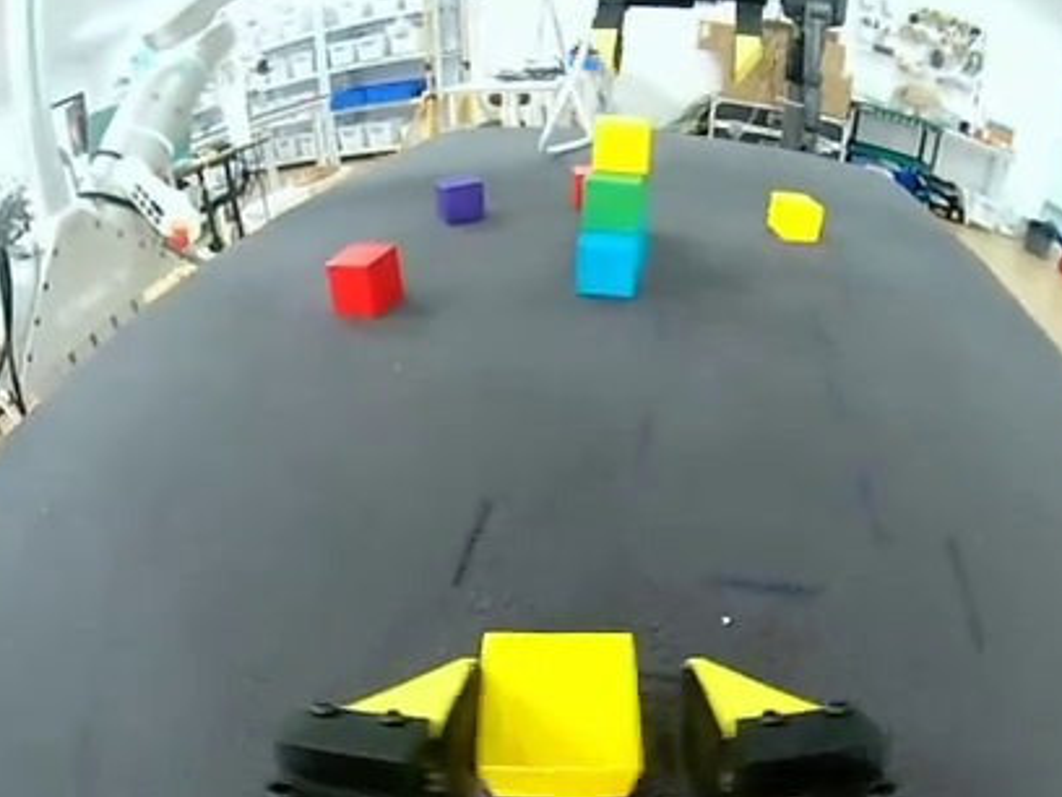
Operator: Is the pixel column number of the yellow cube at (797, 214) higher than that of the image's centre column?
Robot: Yes.
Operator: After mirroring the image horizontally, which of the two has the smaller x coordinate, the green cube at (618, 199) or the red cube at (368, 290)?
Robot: The green cube.
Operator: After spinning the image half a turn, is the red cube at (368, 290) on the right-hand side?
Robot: Yes.
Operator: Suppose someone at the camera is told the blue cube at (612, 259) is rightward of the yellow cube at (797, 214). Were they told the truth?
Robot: No.
